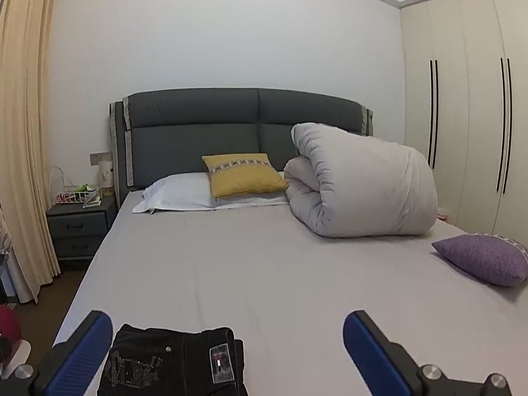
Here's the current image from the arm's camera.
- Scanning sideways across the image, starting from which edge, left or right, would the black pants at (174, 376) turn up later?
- Right.
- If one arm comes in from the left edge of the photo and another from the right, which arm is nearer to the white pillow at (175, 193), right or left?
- Left.
